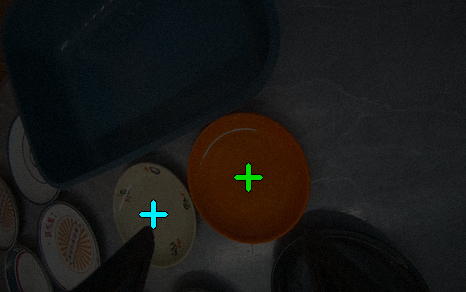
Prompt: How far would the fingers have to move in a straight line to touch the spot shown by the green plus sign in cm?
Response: 12.4

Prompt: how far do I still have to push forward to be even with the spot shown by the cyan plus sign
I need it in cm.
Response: 12.8

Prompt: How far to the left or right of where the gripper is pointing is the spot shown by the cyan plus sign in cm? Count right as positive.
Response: -11.9

